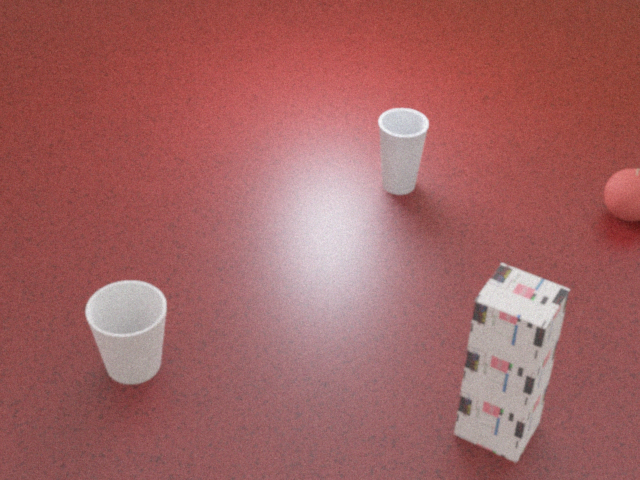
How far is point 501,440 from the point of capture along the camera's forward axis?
4.009ft

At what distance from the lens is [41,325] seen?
54.24 inches

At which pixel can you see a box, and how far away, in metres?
(509, 360), 1.144 metres

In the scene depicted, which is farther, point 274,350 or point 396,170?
point 396,170

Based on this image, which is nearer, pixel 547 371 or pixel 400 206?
pixel 547 371

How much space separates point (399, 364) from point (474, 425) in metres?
0.144

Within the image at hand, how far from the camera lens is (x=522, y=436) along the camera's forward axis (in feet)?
3.949

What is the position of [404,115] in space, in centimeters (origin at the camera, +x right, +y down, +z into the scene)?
(12.0, -17.7, 156.9)

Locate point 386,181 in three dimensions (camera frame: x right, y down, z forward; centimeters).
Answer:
(9.6, -8.4, 158.6)

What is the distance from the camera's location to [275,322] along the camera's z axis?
1390mm

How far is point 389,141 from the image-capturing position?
1.529m

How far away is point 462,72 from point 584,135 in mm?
247

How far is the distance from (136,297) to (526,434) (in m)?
0.479

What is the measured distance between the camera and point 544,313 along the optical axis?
1107 millimetres

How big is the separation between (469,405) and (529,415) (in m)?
0.066

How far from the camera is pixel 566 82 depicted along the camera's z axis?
1830 mm

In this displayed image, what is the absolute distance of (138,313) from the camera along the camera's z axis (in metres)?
1.325
